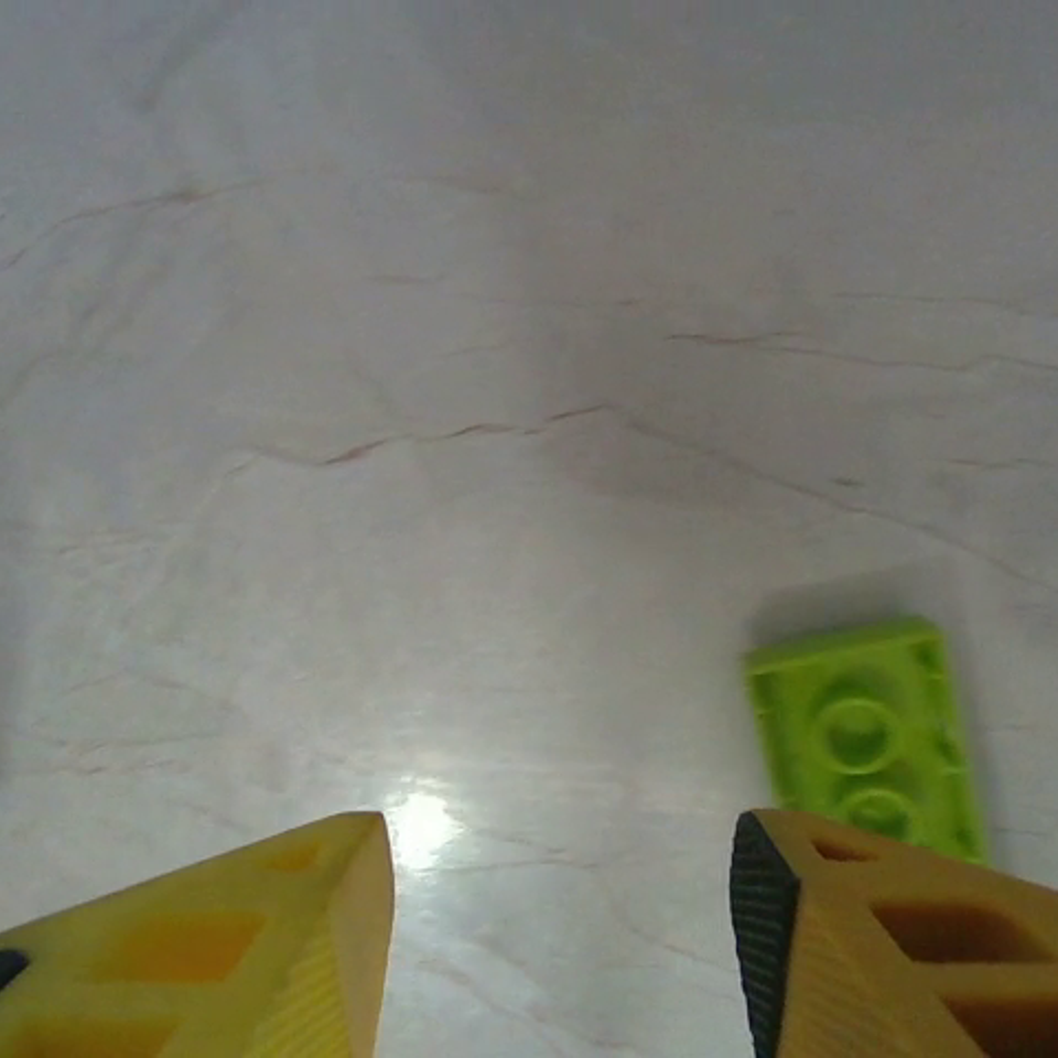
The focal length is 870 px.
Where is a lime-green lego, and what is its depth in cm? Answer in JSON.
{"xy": [865, 724], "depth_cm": 14.4}
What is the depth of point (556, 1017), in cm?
17.1
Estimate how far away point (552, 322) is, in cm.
14.8
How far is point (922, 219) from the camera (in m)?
0.137
